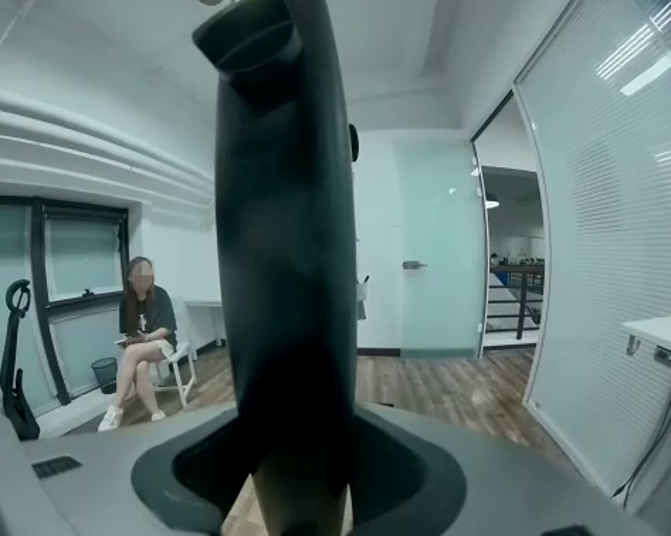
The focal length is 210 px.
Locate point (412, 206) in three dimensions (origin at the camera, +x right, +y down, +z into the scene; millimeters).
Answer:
(809, -651, 2244)

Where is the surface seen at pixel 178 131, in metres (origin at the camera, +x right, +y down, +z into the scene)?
(-1.791, -1.733, 1.962)

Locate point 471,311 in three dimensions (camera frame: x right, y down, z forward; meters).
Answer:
(1.485, 0.427, 2.163)

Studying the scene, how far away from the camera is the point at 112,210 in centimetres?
144.9

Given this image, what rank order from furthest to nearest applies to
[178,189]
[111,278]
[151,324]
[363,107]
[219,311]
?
[219,311]
[363,107]
[178,189]
[111,278]
[151,324]

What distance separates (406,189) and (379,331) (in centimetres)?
155.2

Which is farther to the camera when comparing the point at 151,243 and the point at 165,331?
the point at 151,243

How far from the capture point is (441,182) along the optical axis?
2188mm

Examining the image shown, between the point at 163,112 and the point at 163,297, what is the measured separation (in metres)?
2.176

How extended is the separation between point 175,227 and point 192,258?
444 millimetres

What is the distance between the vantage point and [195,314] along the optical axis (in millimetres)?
2270

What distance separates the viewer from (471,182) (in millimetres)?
2138

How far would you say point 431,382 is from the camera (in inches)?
68.35

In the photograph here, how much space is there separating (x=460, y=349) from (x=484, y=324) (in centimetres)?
38.3

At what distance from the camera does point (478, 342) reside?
215.5 cm

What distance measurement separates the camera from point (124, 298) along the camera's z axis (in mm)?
1091

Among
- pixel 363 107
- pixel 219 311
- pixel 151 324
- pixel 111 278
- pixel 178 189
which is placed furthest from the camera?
pixel 219 311

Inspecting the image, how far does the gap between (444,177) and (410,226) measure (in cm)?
65.3

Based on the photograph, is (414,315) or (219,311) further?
(219,311)

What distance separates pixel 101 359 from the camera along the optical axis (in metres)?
1.149

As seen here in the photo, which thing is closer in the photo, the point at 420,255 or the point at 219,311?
the point at 420,255

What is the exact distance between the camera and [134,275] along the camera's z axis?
1.111 m

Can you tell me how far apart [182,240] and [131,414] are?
1914 millimetres
